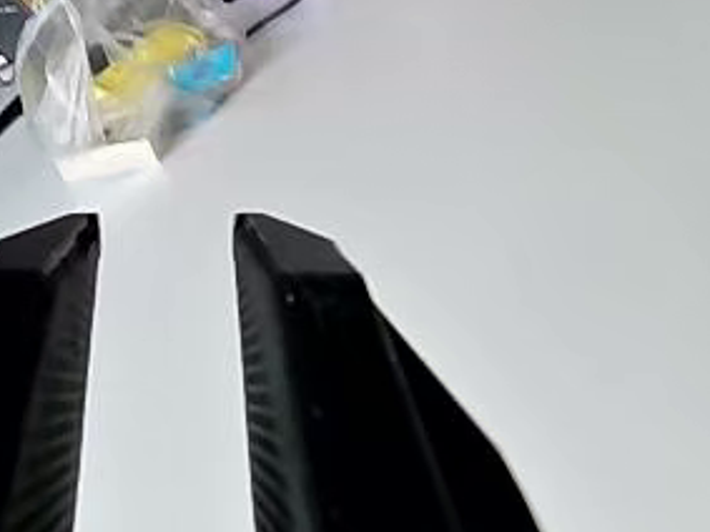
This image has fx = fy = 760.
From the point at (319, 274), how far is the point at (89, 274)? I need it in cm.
3.3 cm
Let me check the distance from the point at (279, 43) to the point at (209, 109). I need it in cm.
10.1 cm
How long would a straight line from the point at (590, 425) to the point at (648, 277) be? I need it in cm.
6.5 cm
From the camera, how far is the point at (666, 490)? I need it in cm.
23.6 cm
